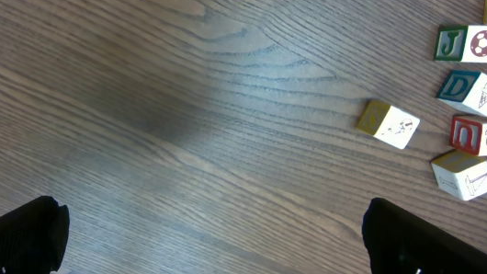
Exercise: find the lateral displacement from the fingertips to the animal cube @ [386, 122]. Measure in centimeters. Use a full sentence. Lining my fingers up with the animal cube @ [386, 122] takes a sideways move of 15.4 centimeters to the right.
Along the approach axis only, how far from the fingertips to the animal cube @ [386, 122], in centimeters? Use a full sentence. The gripper's remaining advance to be level with the animal cube @ [386, 122] is 15.0 centimeters.
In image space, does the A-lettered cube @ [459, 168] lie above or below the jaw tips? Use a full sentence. The A-lettered cube @ [459, 168] appears above the jaw tips in the 2D image.
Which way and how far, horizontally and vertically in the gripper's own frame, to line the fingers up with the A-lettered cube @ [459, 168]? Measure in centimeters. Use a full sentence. The gripper should go 23.1 centimeters to the right and 9.4 centimeters down.
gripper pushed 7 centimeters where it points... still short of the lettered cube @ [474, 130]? Yep
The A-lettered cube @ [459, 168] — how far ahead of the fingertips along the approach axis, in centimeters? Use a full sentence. The approach-axis offset between the TCP and the A-lettered cube @ [459, 168] is 14.6 centimeters.
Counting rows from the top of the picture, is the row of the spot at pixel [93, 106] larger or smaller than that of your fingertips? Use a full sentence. The row number is smaller for the spot at pixel [93, 106].
